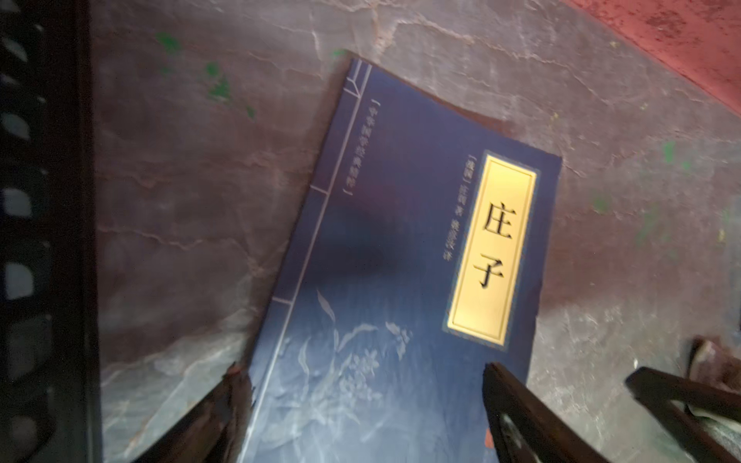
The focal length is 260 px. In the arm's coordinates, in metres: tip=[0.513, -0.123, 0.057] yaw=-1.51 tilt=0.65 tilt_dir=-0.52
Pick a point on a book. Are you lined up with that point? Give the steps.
Book: at (407, 290)
Going straight down, the gripper lands at: (344, 348)
Error right in the picture ≈ 0.033 m
Error up in the picture ≈ 0.024 m
Picture right, in the arm's axes = (cos(yaw), sin(yaw)) = (cos(-1.51), sin(-1.51)) = (0.061, -0.998)
Picture up, in the arm's axes = (-sin(yaw), cos(yaw)) = (0.998, 0.061)
Move = error right × picture right + error up × picture up = 0.033 × (0.061, -0.998) + 0.024 × (0.998, 0.061) = (0.026, -0.031) m
New position = tip + move = (0.513, -0.123) + (0.026, -0.031) = (0.539, -0.154) m
Length of the move = √(0.026² + (-0.031)²) = 0.040 m
Lined up (within 0.02 m)? 0.040 ≥ 0.02, so no
